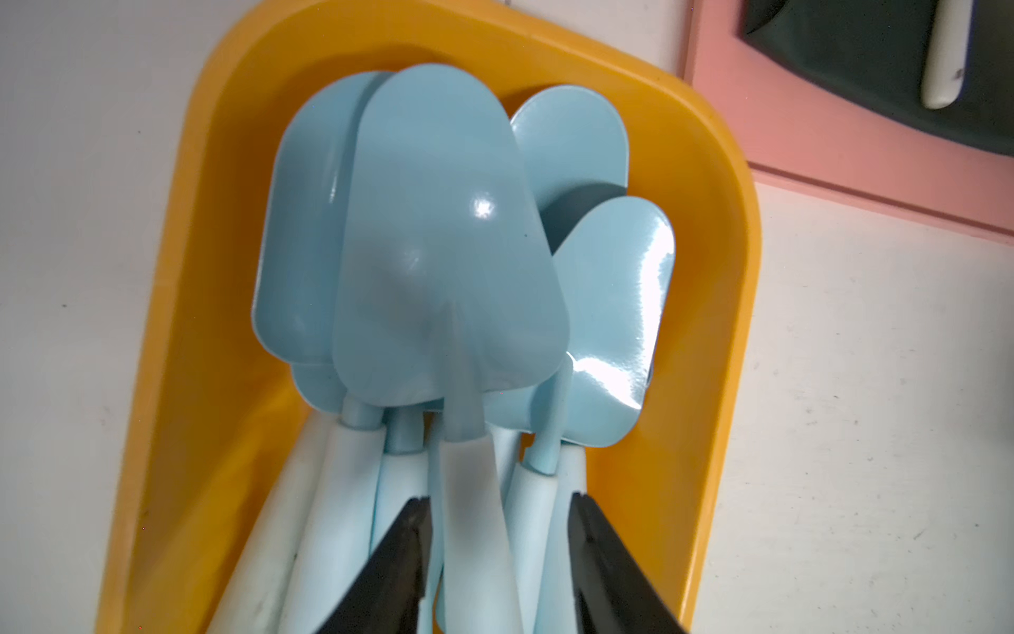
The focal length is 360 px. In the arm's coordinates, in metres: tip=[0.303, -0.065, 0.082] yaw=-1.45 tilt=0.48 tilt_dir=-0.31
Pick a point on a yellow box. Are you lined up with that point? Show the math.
Yellow box: at (713, 275)
Spot straight below the gripper: (467, 418)
Offset right in the picture ≈ 0.079 m
Offset up in the picture ≈ 0.059 m
Picture right, in the arm's axes = (cos(yaw), sin(yaw)) = (cos(-1.45), sin(-1.45)) = (0.121, -0.993)
Picture up, in the arm's axes = (-sin(yaw), cos(yaw)) = (0.993, 0.121)
Move = offset right × picture right + offset up × picture up = 0.079 × (0.121, -0.993) + 0.059 × (0.993, 0.121) = (0.068, -0.071) m
Goal = tip + move = (0.303, -0.065) + (0.068, -0.071) = (0.371, -0.136) m
Distance to move = √(0.068² + (-0.071)²) = 0.098 m
Lined up (within 0.02 m)? 0.098 ≥ 0.02, so no
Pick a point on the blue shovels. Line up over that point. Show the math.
Blue shovels: at (449, 247)
Spot straight below the gripper: (467, 418)
Offset right in the picture ≈ -0.012 m
Offset up in the picture ≈ 0.066 m
Picture right, in the arm's axes = (cos(yaw), sin(yaw)) = (cos(-1.45), sin(-1.45)) = (0.121, -0.993)
Picture up, in the arm's axes = (-sin(yaw), cos(yaw)) = (0.993, 0.121)
Move = offset right × picture right + offset up × picture up = -0.012 × (0.121, -0.993) + 0.066 × (0.993, 0.121) = (0.064, 0.020) m
Goal = tip + move = (0.303, -0.065) + (0.064, 0.020) = (0.367, -0.045) m
Distance to move = √(0.064² + 0.020²) = 0.067 m
Lined up before moving (within 0.02 m)? 0.067 ≥ 0.02, so no
